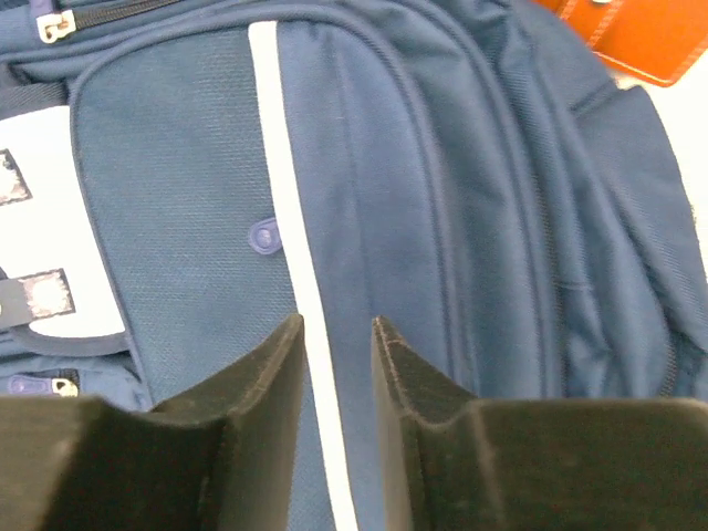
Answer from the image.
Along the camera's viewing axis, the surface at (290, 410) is 4.7 in out.
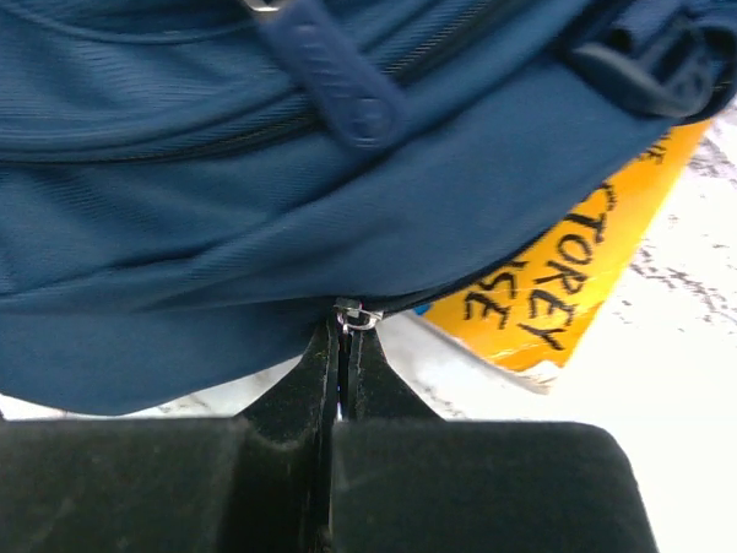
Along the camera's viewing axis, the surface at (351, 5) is 3.6 in out.
